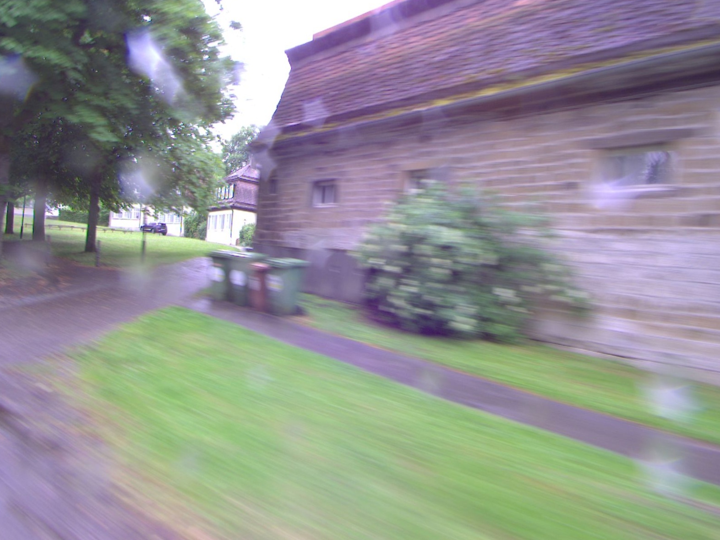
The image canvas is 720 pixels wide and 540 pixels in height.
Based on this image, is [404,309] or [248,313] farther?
[248,313]

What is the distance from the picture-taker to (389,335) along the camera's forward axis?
7661mm

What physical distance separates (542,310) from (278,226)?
8.02 metres

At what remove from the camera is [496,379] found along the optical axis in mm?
5669

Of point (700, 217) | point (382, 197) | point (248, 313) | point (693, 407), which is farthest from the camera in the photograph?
point (382, 197)

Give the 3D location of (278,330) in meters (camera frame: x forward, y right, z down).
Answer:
(8.08, -1.48, 1.05)

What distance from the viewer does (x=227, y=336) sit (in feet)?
22.2

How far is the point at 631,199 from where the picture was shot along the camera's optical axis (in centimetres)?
727

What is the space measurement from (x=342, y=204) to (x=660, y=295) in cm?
708

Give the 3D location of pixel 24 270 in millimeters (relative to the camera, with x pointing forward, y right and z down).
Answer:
(12703, -9689, -6)

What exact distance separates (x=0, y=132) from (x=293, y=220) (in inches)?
285

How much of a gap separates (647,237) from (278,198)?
31.2 feet

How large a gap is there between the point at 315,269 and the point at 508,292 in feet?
16.2

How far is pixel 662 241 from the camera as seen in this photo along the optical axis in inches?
274

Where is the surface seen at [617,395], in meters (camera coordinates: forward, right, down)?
(5.40, 3.02, 1.43)

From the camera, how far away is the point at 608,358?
733 cm

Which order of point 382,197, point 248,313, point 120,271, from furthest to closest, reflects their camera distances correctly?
point 120,271
point 382,197
point 248,313

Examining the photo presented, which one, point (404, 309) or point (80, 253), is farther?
point (80, 253)

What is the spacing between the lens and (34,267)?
13756 mm

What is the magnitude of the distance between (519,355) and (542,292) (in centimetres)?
171

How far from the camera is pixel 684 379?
667cm

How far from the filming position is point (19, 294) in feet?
29.7

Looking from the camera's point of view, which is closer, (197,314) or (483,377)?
(483,377)
